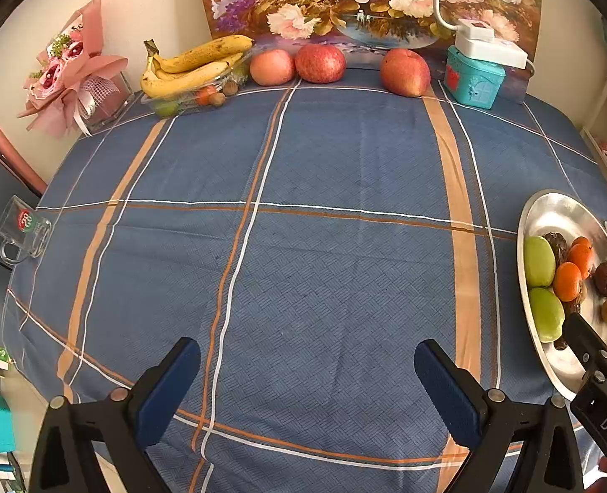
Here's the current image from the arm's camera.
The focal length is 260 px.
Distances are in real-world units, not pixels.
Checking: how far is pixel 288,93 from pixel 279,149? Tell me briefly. It's about 12.6 cm.
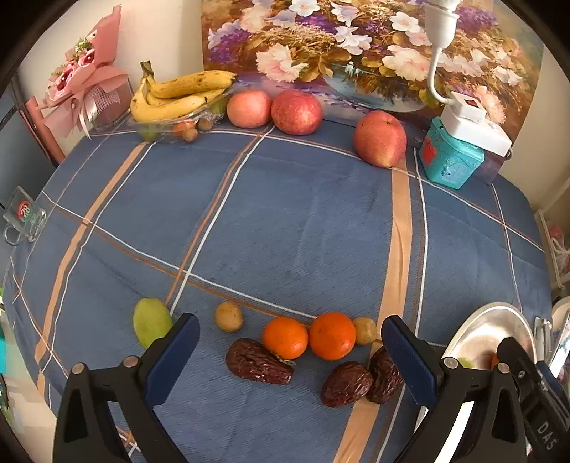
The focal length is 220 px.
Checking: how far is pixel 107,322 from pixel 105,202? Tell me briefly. It's about 18.9 cm.
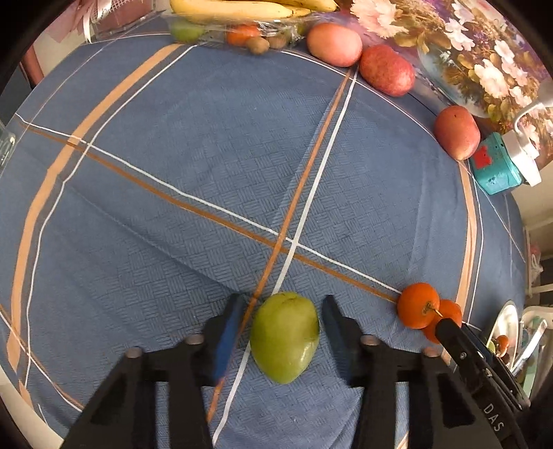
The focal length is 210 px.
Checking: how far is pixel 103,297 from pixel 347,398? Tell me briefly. It's about 18.4 cm.
